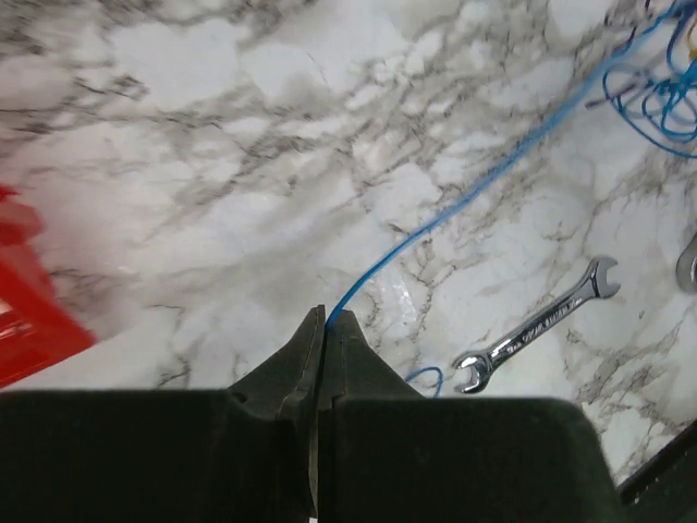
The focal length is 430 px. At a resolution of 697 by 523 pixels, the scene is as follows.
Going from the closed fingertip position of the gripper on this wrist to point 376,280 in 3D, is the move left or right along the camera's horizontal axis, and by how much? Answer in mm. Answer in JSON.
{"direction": "right", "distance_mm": 20}

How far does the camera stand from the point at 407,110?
0.243m

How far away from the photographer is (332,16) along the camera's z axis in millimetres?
227

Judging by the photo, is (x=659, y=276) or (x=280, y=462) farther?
(x=659, y=276)

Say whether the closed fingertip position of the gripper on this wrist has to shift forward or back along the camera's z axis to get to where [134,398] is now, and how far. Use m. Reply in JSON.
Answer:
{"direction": "back", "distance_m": 0.116}

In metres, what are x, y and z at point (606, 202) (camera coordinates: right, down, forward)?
(0.181, -0.046, 0.300)

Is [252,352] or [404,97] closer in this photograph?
[252,352]

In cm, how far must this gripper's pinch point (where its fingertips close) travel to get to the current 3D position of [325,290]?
8.0

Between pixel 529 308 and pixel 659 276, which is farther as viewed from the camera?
pixel 659 276

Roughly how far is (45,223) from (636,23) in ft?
1.297

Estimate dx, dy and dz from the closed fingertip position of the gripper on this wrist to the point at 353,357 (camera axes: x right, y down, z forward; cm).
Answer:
(0.7, 0.2, -5.3)

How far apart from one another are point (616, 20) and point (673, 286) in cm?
20.2

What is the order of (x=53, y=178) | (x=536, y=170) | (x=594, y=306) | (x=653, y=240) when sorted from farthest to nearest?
(x=653, y=240) → (x=594, y=306) → (x=536, y=170) → (x=53, y=178)

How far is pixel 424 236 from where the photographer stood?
9.81 inches

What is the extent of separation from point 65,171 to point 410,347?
0.193 meters

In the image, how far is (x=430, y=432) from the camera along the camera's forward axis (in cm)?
3.1

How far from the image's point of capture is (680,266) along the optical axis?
326mm

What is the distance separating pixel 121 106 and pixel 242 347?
0.126 metres

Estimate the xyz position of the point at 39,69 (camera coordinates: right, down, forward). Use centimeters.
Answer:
(-13.4, -8.5, 18.1)

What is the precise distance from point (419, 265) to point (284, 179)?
0.298 ft

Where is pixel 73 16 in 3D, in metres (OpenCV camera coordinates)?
(-0.122, -0.109, 0.185)

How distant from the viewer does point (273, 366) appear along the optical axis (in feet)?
0.298

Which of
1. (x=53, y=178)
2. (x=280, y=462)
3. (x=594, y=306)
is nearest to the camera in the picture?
(x=280, y=462)

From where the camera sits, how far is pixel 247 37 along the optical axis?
0.211 m

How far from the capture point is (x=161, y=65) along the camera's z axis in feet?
0.649

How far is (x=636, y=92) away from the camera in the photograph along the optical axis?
30.9 cm

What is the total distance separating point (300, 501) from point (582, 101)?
316 millimetres
